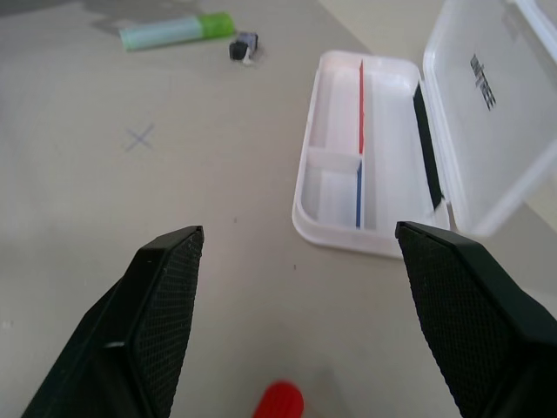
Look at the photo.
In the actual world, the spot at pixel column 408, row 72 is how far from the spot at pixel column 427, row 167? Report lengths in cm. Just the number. 12.4
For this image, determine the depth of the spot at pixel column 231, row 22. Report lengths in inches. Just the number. 13.3
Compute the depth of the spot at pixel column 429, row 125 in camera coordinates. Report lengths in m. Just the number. 0.261
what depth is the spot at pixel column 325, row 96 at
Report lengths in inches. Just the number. 11.1
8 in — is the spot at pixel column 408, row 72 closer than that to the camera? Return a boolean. false
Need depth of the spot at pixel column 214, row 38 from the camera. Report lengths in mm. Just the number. 332
